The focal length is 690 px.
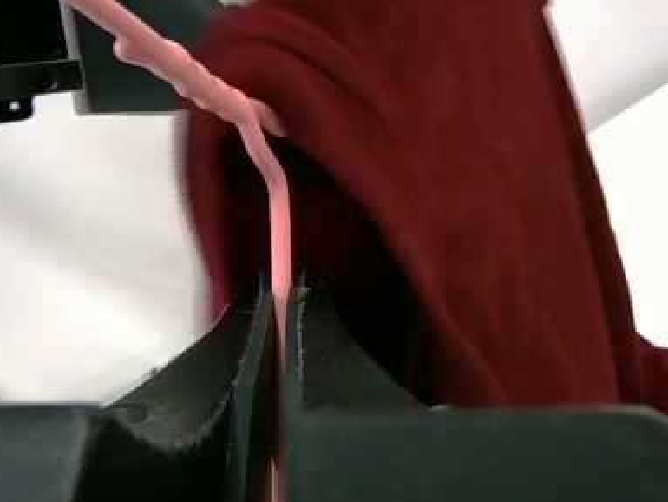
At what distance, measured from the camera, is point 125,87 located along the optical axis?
165mm

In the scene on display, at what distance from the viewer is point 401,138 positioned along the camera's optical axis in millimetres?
148

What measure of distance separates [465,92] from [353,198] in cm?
5.1

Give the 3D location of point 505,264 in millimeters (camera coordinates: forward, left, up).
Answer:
(174, -43, -3)

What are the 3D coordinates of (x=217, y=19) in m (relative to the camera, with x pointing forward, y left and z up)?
(0.134, 0.023, 0.046)

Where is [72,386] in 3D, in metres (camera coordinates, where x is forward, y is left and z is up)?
(0.821, 0.313, -0.161)

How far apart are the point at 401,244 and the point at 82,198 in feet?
2.09

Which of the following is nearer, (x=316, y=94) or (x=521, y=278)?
(x=316, y=94)

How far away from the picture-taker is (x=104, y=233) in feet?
2.41

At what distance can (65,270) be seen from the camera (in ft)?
2.45

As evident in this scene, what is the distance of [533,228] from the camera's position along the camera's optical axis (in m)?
0.19

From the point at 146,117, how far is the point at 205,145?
0.59m

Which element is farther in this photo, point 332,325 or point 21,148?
point 21,148

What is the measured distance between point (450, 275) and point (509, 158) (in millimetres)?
45

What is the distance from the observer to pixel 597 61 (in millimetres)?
733

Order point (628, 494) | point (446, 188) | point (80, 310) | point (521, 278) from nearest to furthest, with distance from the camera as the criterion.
point (628, 494), point (446, 188), point (521, 278), point (80, 310)

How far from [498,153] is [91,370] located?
73.7 cm

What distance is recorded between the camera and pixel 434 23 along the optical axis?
16.3cm

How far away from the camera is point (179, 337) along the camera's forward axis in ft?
2.67

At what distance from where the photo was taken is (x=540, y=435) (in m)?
0.03

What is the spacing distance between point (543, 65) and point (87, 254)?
63.9cm

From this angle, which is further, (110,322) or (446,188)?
(110,322)

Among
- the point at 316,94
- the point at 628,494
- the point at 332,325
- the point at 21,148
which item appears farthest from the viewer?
the point at 21,148
